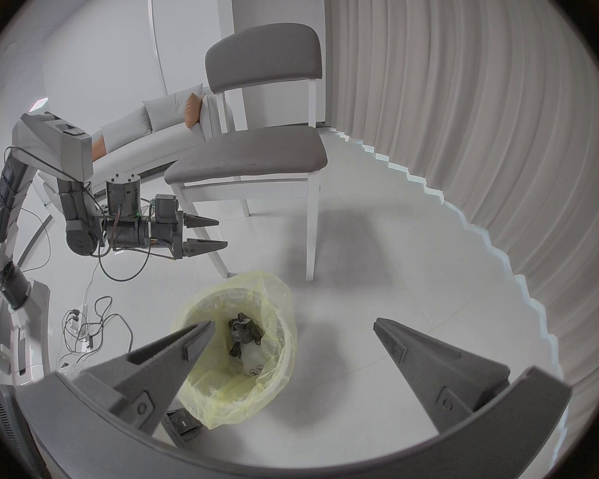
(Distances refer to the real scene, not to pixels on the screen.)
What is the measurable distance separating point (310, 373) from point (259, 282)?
0.32m

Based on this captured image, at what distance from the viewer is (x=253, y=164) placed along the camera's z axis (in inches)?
11.79

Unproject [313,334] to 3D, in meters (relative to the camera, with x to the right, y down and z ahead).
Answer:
(0.045, 0.292, 0.494)

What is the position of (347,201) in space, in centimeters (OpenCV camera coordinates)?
(27.4, -21.6, 96.2)

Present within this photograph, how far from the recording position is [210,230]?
83.6 centimetres

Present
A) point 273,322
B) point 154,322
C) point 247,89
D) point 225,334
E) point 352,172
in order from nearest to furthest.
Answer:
point 273,322 → point 225,334 → point 154,322 → point 352,172 → point 247,89

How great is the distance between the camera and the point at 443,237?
0.75 m

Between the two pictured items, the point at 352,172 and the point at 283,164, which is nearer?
the point at 283,164

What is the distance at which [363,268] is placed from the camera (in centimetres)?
65.3

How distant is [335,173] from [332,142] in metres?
0.83

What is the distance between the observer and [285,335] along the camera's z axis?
0.921 feet

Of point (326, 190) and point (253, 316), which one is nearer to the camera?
point (253, 316)

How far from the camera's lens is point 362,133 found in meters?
1.61

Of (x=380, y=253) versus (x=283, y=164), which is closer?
(x=283, y=164)

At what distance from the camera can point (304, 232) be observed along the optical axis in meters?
0.79

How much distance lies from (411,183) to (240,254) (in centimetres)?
125.7

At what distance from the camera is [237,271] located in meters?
0.66

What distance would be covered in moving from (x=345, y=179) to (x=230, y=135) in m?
0.86

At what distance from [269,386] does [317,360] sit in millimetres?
264

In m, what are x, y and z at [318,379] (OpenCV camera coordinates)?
(0.056, 0.389, 0.403)

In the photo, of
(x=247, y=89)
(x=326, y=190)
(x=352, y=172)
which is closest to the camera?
(x=326, y=190)

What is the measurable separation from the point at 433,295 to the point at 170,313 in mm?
994

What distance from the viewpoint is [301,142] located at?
1.212 feet
